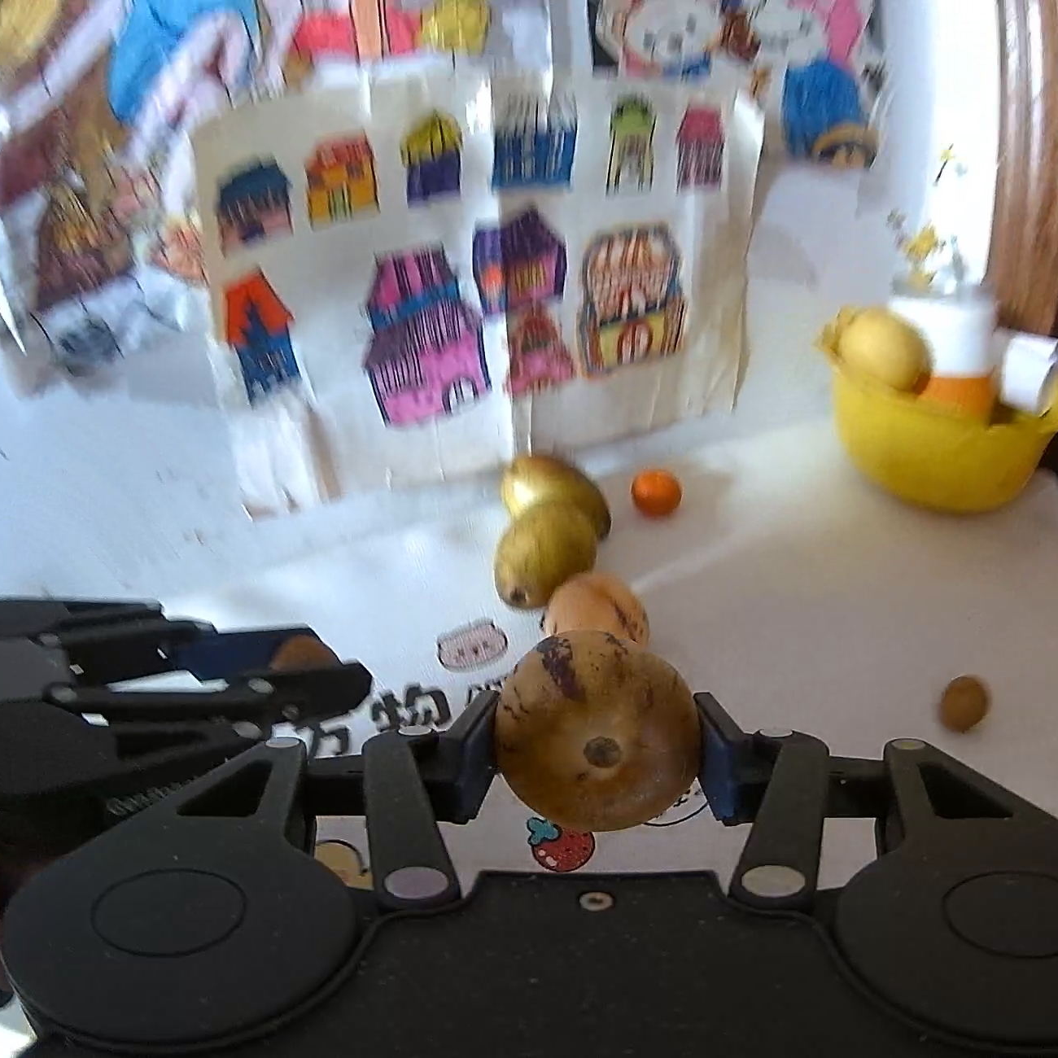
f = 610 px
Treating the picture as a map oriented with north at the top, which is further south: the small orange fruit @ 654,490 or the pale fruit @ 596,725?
the pale fruit
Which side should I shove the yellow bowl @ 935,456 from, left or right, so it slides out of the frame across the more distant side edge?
right
